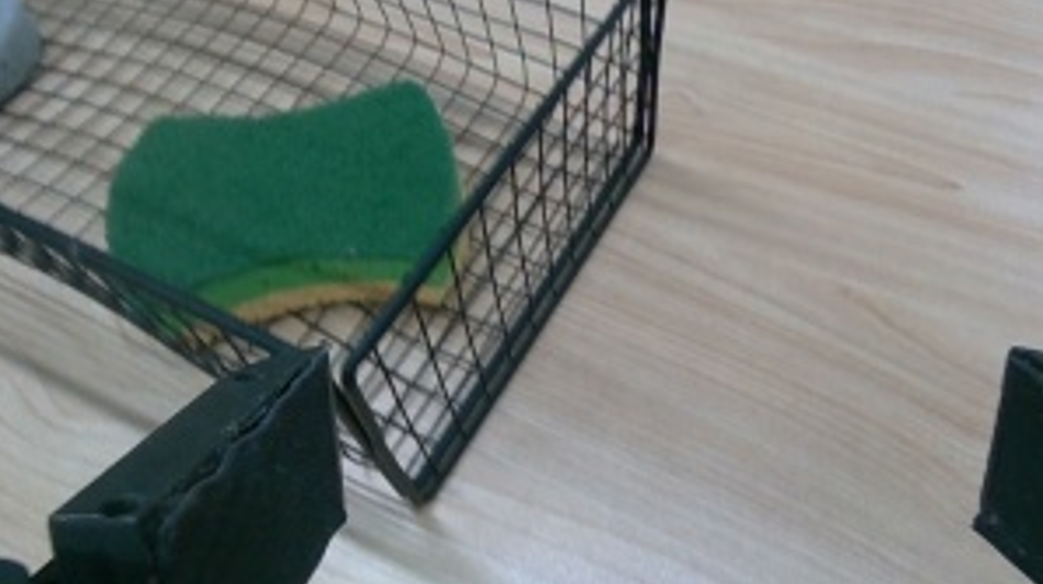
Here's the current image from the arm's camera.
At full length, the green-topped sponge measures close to ten centimetres.
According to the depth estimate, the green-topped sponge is twenty-two centimetres from the camera.
